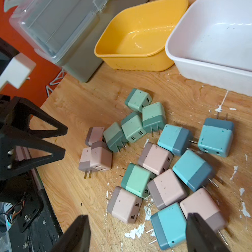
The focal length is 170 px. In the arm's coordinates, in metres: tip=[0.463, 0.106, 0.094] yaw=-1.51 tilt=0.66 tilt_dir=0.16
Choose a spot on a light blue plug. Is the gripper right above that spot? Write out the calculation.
Light blue plug: at (171, 225)
Spot straight below the gripper: (147, 185)
Error right in the image: about 0.030 m
Error up in the image: about -0.039 m
Image right, in the arm's axes = (cos(yaw), sin(yaw)) = (cos(-1.51), sin(-1.51)) = (0.061, -0.998)
Image up, in the arm's axes = (-sin(yaw), cos(yaw)) = (0.998, 0.061)
Move = error right * image right + error up * image up = 0.030 * (0.061, -0.998) + (-0.039) * (0.998, 0.061) = (-0.037, -0.032) m
Goal = tip + move = (0.463, 0.106) + (-0.037, -0.032) = (0.426, 0.074) m
Distance to move = sqrt((-0.037)^2 + (-0.032)^2) = 0.049 m
Lined up (within 0.02 m)? 0.049 >= 0.02, so no
